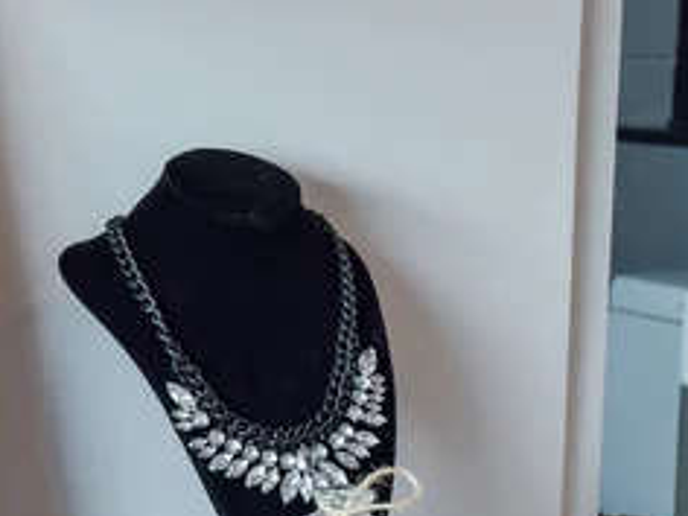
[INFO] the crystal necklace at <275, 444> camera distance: 1.6 m
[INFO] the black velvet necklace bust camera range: 1.6 m
